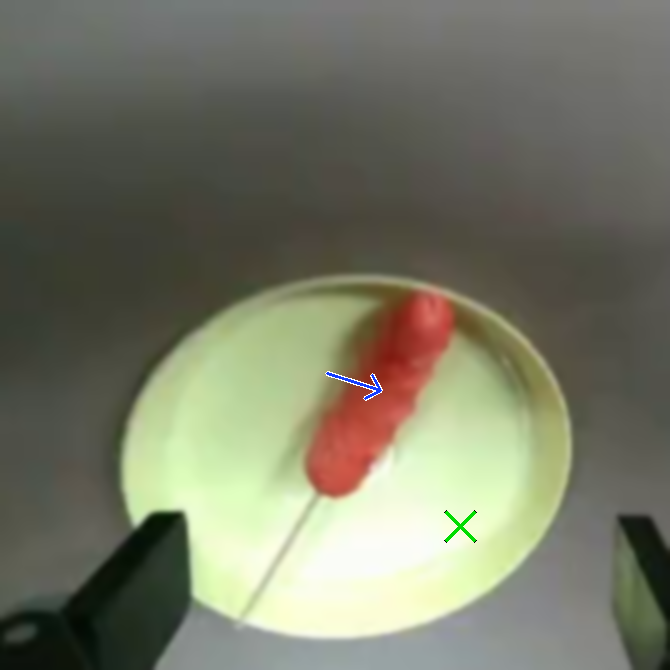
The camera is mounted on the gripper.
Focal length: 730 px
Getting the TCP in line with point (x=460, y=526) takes 1.3 cm to the right and 8.3 cm down.
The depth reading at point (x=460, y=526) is 34.0 cm.
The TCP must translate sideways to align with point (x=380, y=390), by 1.9 cm to the left.
